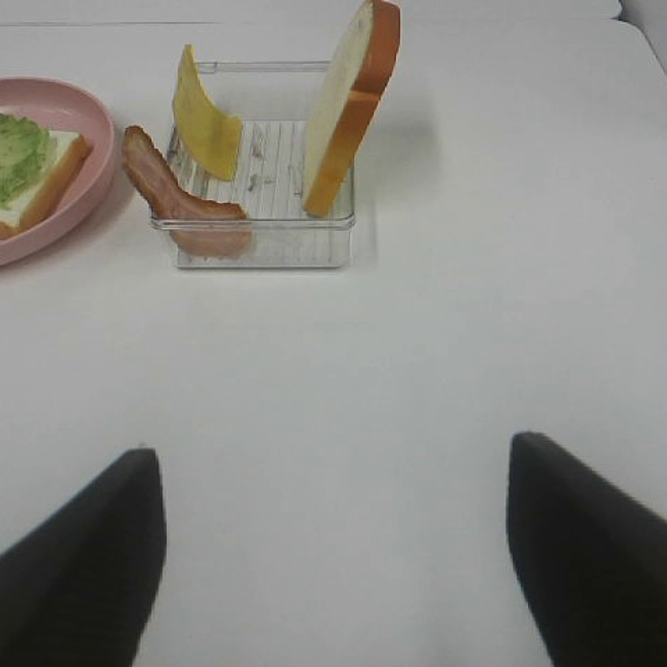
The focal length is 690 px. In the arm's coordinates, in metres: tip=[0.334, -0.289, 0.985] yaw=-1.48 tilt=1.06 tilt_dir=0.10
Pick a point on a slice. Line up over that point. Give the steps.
Slice: pixel (363, 61)
Going straight down, the gripper lands: below the picture
Error right in the picture ≈ 0.026 m
Error up in the picture ≈ 0.314 m
Picture right, in the arm's axes = (cos(yaw), sin(yaw)) = (cos(-1.48), sin(-1.48)) = (0.091, -0.996)
Picture up, in the arm's axes = (-sin(yaw), cos(yaw)) = (0.996, 0.091)
Move = error right × picture right + error up × picture up = 0.026 × (0.091, -0.996) + 0.314 × (0.996, 0.091) = (0.315, 0.003) m
Target = tip + move = (0.334, -0.289) + (0.315, 0.003) = (0.649, -0.286) m
Distance to move = √(0.315² + 0.003²) = 0.315 m
Lined up already (within 0.02 m)? 0.315 ≥ 0.02, so no
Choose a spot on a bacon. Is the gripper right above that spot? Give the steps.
Bacon: pixel (147, 170)
Going straight down, the gripper lands: below the picture
Error right in the picture ≈ -0.107 m
Error up in the picture ≈ 0.292 m
Picture right, in the arm's axes = (cos(yaw), sin(yaw)) = (cos(-1.48), sin(-1.48)) = (0.091, -0.996)
Picture up, in the arm's axes = (-sin(yaw), cos(yaw)) = (0.996, 0.091)
Move = error right × picture right + error up × picture up = -0.107 × (0.091, -0.996) + 0.292 × (0.996, 0.091) = (0.281, 0.133) m
Target = tip + move = (0.334, -0.289) + (0.281, 0.133) = (0.615, -0.156) m
Distance to move = √(0.281² + 0.133²) = 0.311 m
Lined up (within 0.02 m)? 0.311 ≥ 0.02, so no
